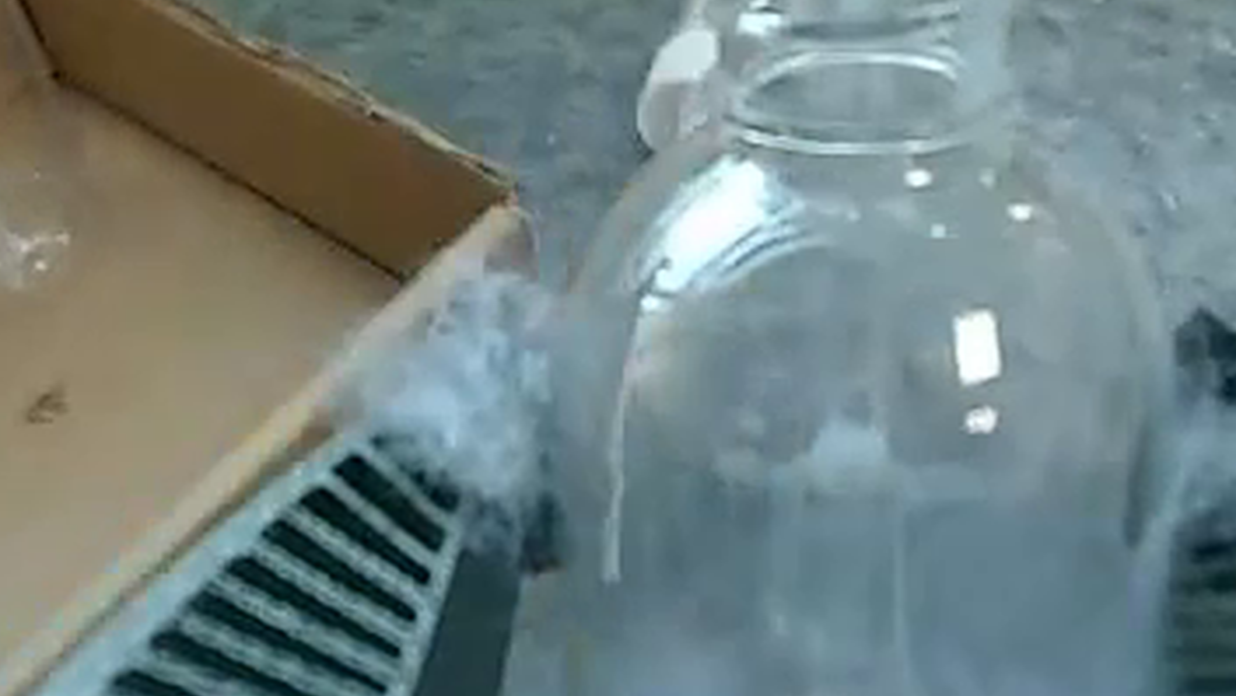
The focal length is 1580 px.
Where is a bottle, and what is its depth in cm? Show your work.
Pixel: (870, 354)
Edge pixels: (565, 423), (1150, 423)
Apparent span = 1150 - 565 = 585 px
Physical span: about 4.0 cm
Distance from the camera = focal length * physical span / apparent span = 1580 * 4.0 / 585 = 10.8 cm
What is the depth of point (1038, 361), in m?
0.104
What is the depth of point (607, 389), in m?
0.110
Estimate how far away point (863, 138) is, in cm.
10.5
